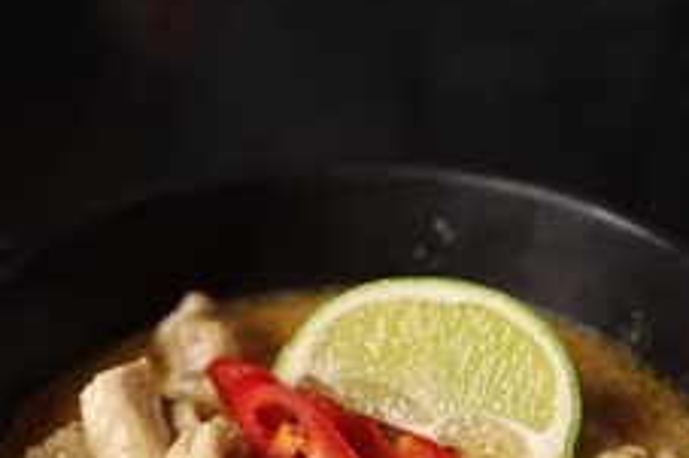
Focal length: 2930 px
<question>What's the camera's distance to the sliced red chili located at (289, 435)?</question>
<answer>It's 52.1cm away.</answer>
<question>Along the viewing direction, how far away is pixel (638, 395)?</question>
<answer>The camera is 56.2cm from pixel (638, 395).</answer>
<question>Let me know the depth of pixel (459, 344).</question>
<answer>Roughly 53.2cm from the viewpoint.</answer>
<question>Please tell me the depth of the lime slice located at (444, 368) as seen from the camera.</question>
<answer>The depth is 53.2cm.</answer>
